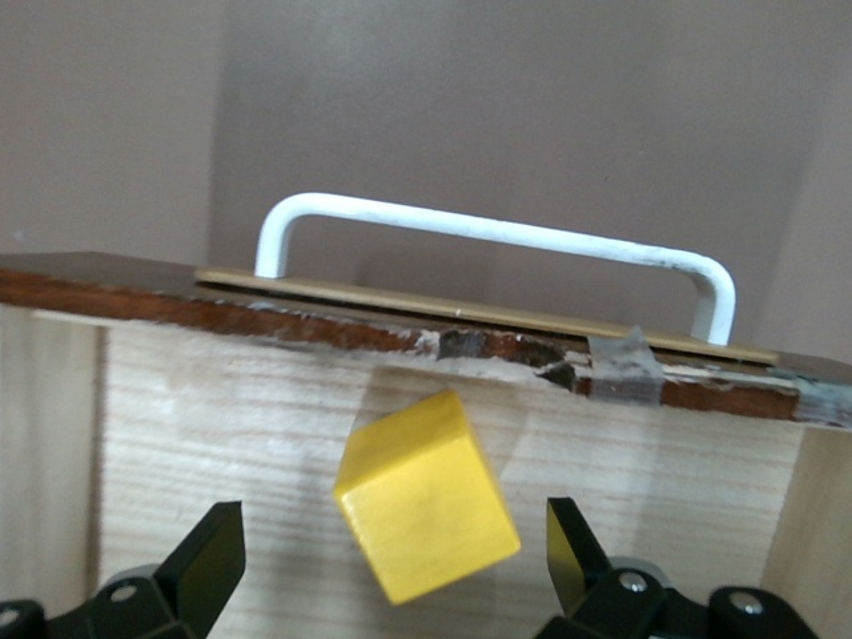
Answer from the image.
Measuring distance in pixels from the image's bottom edge, which of the white handle or the yellow block @ [424, 497] is farther? Answer: The white handle.
If a loop walks image rows from top to bottom, which of the white handle or the yellow block @ [424, 497] does it hit last? Answer: The yellow block.
